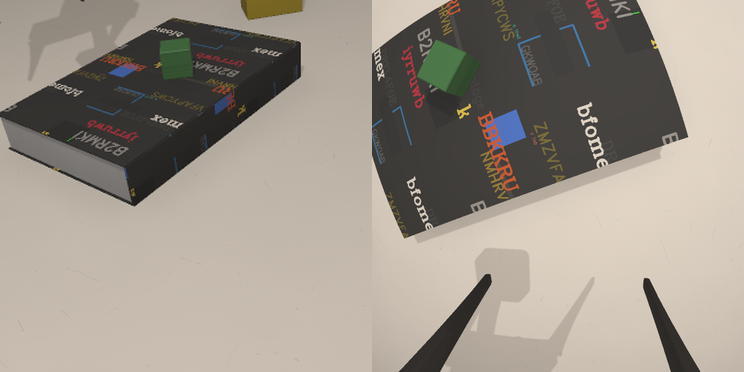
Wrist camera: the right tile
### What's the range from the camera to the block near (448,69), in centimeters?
approx. 12 centimeters

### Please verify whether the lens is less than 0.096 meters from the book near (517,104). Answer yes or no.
no

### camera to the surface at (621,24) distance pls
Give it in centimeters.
approx. 13 centimeters

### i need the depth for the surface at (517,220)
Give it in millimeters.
approx. 197 millimeters

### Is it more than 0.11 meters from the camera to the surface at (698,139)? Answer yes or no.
yes

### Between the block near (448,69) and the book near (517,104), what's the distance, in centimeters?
approx. 5 centimeters

